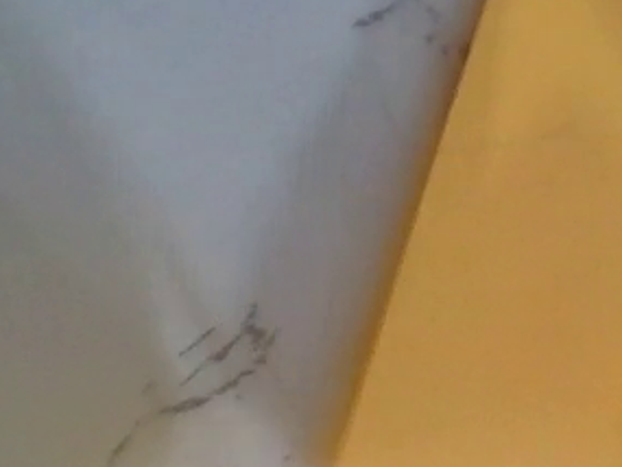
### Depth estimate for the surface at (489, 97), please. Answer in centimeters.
9.4 cm.

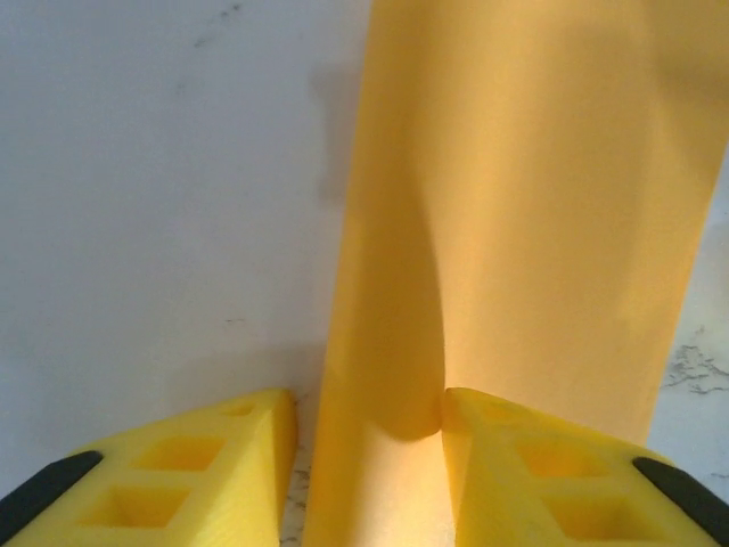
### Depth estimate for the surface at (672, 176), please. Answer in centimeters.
10.1 cm.

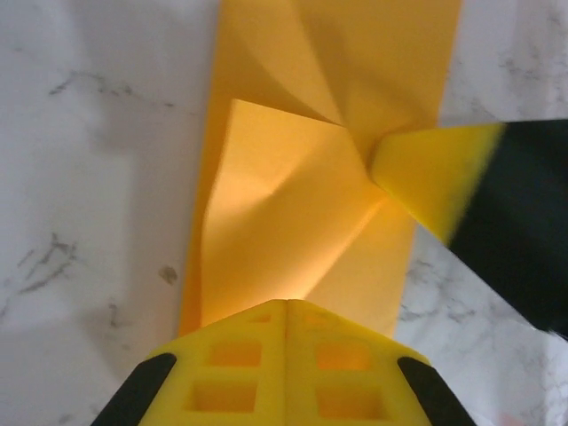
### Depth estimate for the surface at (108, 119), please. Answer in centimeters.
7.4 cm.

